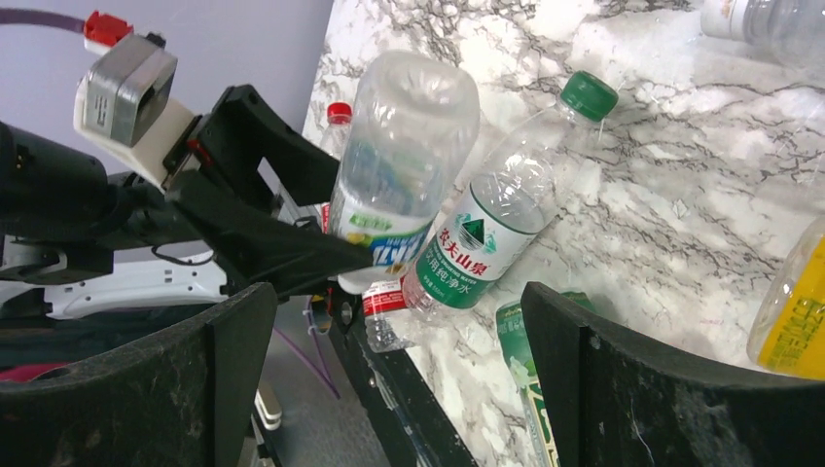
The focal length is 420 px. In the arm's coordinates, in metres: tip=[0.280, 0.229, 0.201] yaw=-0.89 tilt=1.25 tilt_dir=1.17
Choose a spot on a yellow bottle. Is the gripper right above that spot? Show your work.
Yellow bottle: at (786, 340)
Spot straight below the gripper: (652, 284)
Offset right in the picture ≈ 0.079 m
Offset up in the picture ≈ -0.020 m
Picture right, in the arm's axes = (cos(yaw), sin(yaw)) = (cos(-0.89), sin(-0.89)) = (0.629, -0.777)
Picture up, in the arm's axes = (-sin(yaw), cos(yaw)) = (0.777, 0.629)
Move = offset right × picture right + offset up × picture up = 0.079 × (0.629, -0.777) + (-0.020) × (0.777, 0.629) = (0.034, -0.074) m
New position = tip + move = (0.280, 0.229) + (0.034, -0.074) = (0.314, 0.155) m
Distance to move = √(0.034² + (-0.074)²) = 0.081 m
Lined up (within 0.02 m)? 0.081 ≥ 0.02, so no
